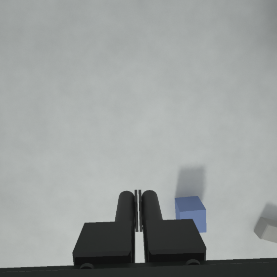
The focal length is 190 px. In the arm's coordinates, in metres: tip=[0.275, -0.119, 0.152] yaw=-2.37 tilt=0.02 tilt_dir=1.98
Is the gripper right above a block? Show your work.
Block: at (266, 229)
Where the gripper would land: (137, 144)
Gap right in the image ~ 0.191 m
Gap up in the image ~ -0.133 m
Image right, in the arm's axes = (cos(yaw), sin(yaw)) = (cos(-2.37), sin(-2.37)) = (-0.717, -0.697)
Image up, in the arm's axes = (-sin(yaw), cos(yaw)) = (0.697, -0.717)
Move = gap right * image right + gap up * image up = 0.191 * (-0.717, -0.697) + (-0.133) * (0.697, -0.717) = (-0.230, -0.038) m
Target = tip + move = (0.275, -0.119) + (-0.230, -0.038) = (0.045, -0.157) m
Distance to move = sqrt((-0.230)**2 + (-0.038)**2) = 0.233 m
Lined up (within 0.02 m)? 0.233 >= 0.02, so no
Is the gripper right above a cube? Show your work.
Cube: at (191, 211)
Where the gripper would land: (137, 144)
Gap right in the image ~ 0.071 m
Gap up in the image ~ -0.087 m
Image right, in the arm's axes = (cos(yaw), sin(yaw)) = (cos(-2.37), sin(-2.37)) = (-0.717, -0.697)
Image up, in the arm's axes = (-sin(yaw), cos(yaw)) = (0.697, -0.717)
Move = gap right * image right + gap up * image up = 0.071 * (-0.717, -0.697) + (-0.087) * (0.697, -0.717) = (-0.112, 0.013) m
Target = tip + move = (0.275, -0.119) + (-0.112, 0.013) = (0.163, -0.106) m
Distance to move = sqrt((-0.112)**2 + 0.013**2) = 0.113 m
Lined up (within 0.02 m)? 0.113 >= 0.02, so no
